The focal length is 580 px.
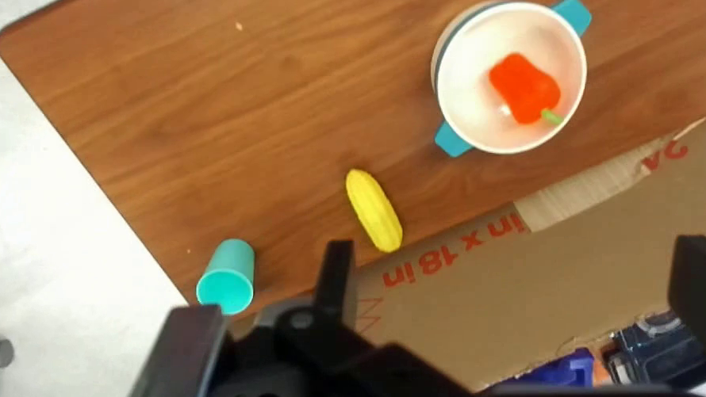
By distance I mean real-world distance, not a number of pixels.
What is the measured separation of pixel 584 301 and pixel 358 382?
427mm

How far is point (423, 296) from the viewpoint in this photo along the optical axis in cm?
55.2

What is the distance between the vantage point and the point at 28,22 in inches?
19.49

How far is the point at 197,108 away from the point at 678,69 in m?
0.442

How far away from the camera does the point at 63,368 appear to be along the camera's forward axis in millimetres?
1553

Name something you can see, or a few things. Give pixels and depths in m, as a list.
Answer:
- cardboard panel [555, 291]: 0.487 m
- wood-grained table [260, 70]: 0.516 m

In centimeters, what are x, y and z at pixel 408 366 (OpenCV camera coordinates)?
(0.9, 2.7, 9.3)

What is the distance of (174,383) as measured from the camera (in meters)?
0.099

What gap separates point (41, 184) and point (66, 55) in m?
0.963

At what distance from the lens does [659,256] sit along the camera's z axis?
0.465 m

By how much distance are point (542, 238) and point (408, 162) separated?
147 millimetres

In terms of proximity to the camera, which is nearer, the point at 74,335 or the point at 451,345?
the point at 451,345

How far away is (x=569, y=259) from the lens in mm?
506

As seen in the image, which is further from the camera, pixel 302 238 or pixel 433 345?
pixel 302 238

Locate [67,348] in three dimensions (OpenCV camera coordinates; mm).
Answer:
(-705, 373, 1529)

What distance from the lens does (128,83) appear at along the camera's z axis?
1.704 feet

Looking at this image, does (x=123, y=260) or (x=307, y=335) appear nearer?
(x=307, y=335)

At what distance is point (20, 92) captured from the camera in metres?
1.281
